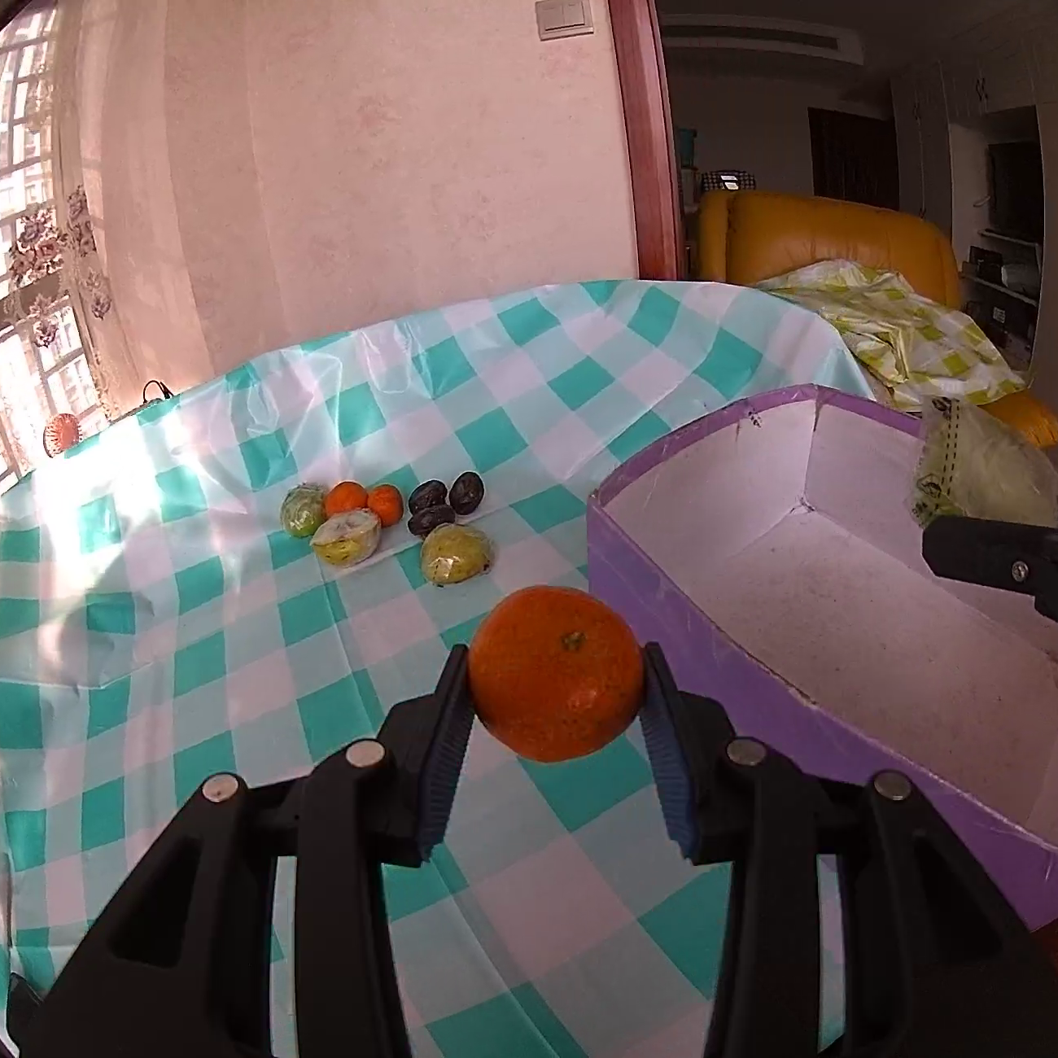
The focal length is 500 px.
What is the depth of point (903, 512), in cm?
32.2
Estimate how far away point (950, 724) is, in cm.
22.1
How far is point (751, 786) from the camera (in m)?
0.067
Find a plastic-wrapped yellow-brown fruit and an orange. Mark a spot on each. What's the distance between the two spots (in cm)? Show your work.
Plastic-wrapped yellow-brown fruit: pixel (454, 553), depth ≈ 37.3 cm
Orange: pixel (553, 659), depth ≈ 10.0 cm
Difference across the image ≈ 7.8 cm
Depth difference = 37.3 - 10.0 = 27.3 cm
Distance = √(difference across the image² + depth difference²) = √(7.8² + 27.3²) = 28.4 cm
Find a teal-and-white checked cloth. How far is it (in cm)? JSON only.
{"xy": [599, 931], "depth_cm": 17.4}
